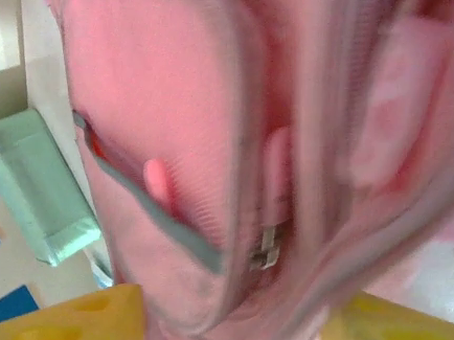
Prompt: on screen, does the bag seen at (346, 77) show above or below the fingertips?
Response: above

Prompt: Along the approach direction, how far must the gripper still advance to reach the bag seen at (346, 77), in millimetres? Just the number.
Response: 33

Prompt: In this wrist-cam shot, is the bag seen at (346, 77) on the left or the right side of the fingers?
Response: right

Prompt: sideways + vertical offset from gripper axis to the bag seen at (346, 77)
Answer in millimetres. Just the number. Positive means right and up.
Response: 29, 43

